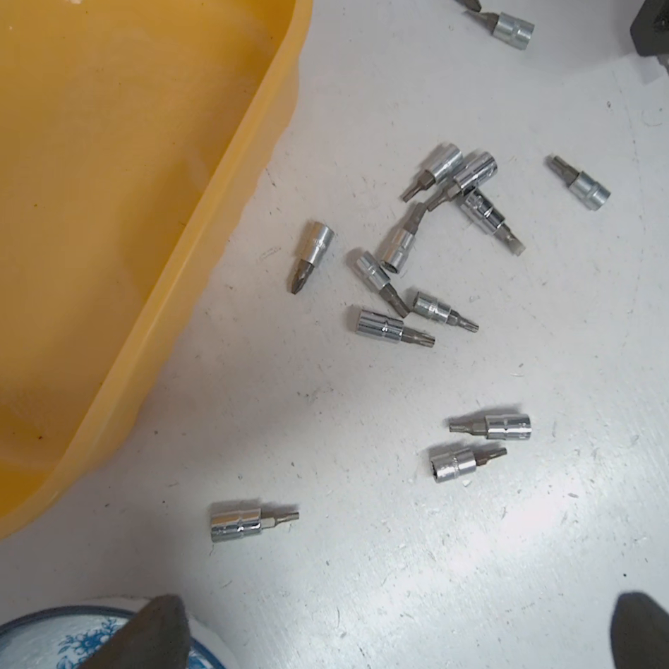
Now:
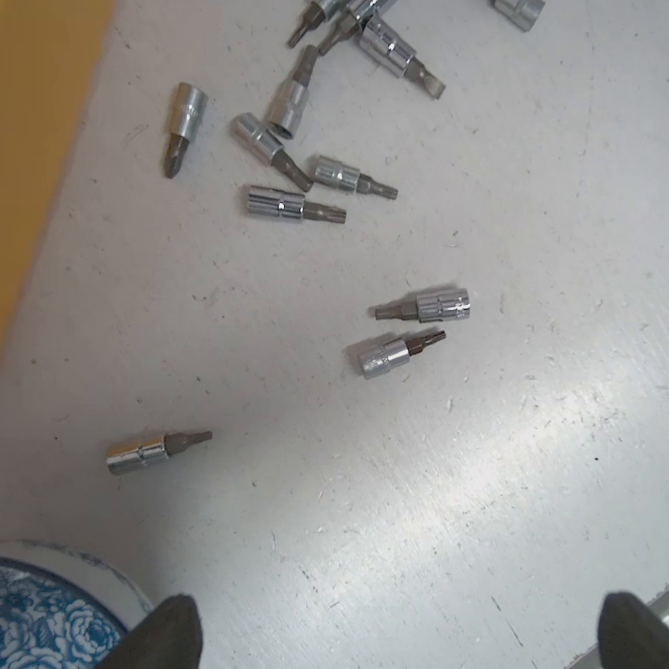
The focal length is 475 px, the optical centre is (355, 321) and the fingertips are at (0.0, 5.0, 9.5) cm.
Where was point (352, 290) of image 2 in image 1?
[431, 402]
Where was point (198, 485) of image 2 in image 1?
[279, 559]
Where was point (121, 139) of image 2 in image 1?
[257, 256]
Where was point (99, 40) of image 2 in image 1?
[255, 180]
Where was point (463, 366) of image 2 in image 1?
[517, 479]
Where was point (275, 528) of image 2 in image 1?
[340, 606]
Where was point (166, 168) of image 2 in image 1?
[292, 285]
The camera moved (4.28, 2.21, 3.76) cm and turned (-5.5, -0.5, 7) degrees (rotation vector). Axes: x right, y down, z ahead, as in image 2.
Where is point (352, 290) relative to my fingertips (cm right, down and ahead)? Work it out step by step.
Match in image 1: (431, 402)
Lens distortion: small
With the camera's turn undone = (431, 402) rotated by (5.5, 0.5, -7) degrees = (441, 346)
Disparity in x = 441 - 352 = 89 px
Pixels from centre = 441 - 355 = 86 px
Depth = (focal length * move right - pixels from centre * move ahead) / disparity = (475 * 4.28 - 86 * 3.76) / 89 = (2033 - 323.36) / 89 = 1709.64 / 89 = 19.2 cm
Right of the camera = (x - centre x) * depth / focal length = (352 - 355) * 19.2 / 475 = -0.1 cm
Down from the camera = (y - centre y) * depth / focal length = (290 - 321) * 19.2 / 475 = -1.3 cm
From the fingertips = (right, down, depth) - fingertips = (-0.1, -1.3, 19.2) - (0.0, 5.0, 9.5) = (-0.1, -6.3, 9.7) cm
Would closing now pinch that exact spot? no
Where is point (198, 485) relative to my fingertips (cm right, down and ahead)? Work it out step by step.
Match in image 1: (279, 559)
Lens distortion: small
With the camera's turn undone = (279, 559) rotated by (5.5, 0.5, -7) degrees = (312, 511)
Disparity in x = 312 - 198 = 114 px
Pixels from centre = 312 - 355 = -43 px
Depth = (focal length * move right - pixels from centre * move ahead) / disparity = (475 * 4.28 - (-43) * 3.76) / 114 = (2033 - (-161.68)) / 114 = 2194.68 / 114 = 19.3 cm
Right of the camera ≈ -6.4 cm
Down from the camera ≈ 6.2 cm
From the fingertips = (right, down, depth) - fingertips = (-6.4, 6.2, 19.3) - (0.0, 5.0, 9.5) = (-6.4, 1.2, 9.8) cm
Would closing now pinch that exact spot? no
